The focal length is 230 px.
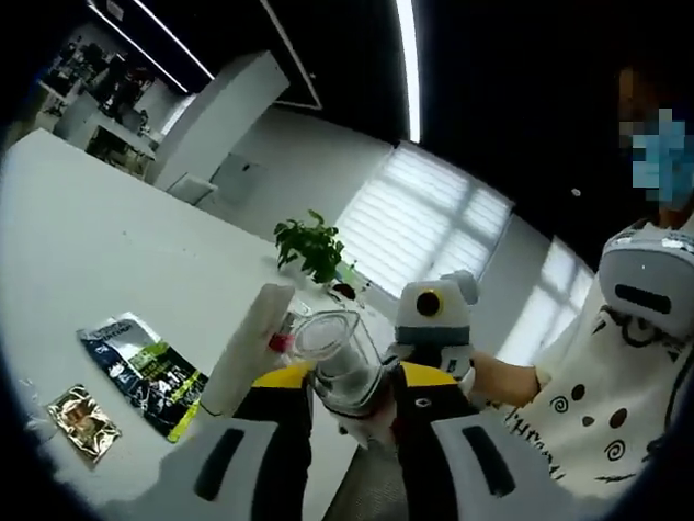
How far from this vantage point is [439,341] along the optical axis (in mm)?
201

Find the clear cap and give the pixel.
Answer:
(337, 355)

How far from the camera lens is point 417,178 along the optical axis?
8.777ft

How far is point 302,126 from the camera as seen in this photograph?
3.163 m

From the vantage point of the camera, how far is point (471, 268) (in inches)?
93.73

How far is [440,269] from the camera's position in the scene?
244.6 centimetres

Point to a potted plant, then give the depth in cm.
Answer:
(309, 244), 102.9 cm

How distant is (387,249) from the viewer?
8.506ft

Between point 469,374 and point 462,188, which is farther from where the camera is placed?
point 462,188

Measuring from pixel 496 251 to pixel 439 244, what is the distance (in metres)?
0.744

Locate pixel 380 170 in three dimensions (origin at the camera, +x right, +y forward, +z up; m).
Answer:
(0.428, 2.776, 1.143)

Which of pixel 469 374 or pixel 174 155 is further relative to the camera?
pixel 174 155

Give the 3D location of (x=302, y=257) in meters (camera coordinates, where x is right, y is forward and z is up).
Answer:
(-0.207, 1.057, 0.015)

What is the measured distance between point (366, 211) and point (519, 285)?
6.894 feet

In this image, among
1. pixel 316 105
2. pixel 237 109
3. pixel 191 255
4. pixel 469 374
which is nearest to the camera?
pixel 469 374

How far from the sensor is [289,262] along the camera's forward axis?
1.070 metres

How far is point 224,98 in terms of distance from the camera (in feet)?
6.290

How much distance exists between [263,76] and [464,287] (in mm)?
3250

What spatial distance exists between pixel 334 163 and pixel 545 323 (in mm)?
3503

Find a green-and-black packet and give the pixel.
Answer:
[139,370]
